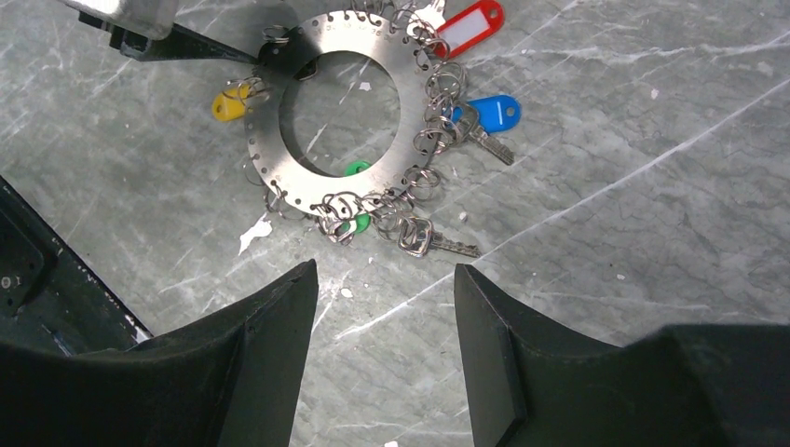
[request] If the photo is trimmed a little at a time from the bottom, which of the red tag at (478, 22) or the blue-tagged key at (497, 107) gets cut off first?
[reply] the blue-tagged key
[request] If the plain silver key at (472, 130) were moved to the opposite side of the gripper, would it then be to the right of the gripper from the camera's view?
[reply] no
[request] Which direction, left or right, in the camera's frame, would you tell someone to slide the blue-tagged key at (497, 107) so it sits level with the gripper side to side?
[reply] left
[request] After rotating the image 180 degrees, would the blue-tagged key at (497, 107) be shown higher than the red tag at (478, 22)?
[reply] yes
